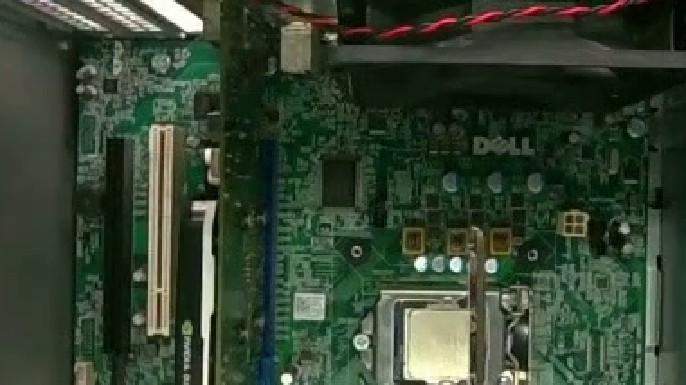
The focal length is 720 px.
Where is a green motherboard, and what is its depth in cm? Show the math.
Location: (350, 209)
Endpoints: (75, 305), (642, 329)
Apparent size = sqrt((642 - 75)**2 + (329 - 305)**2) = 568 px
Actual size ~ 24.3 cm
Depth = focal length * actual size / apparent size = 720 * 24.3 / 568 = 30.8 cm
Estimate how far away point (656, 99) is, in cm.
31.2
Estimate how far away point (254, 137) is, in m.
0.270
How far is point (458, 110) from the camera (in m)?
0.299
